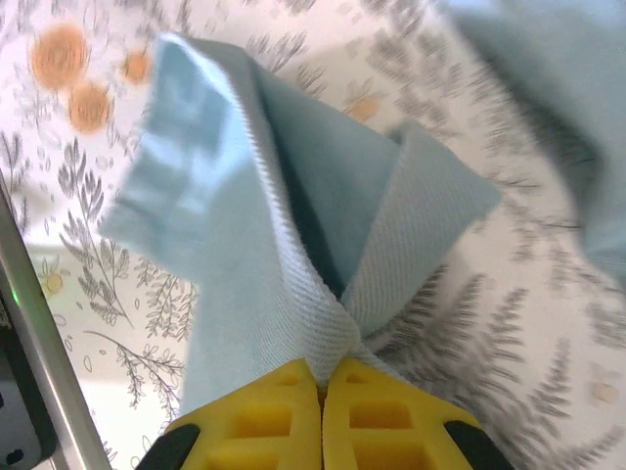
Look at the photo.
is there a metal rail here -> Yes
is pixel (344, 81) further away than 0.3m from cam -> No
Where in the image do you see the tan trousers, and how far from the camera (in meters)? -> I'd need a view that shows the tan trousers, and this one doesn't.
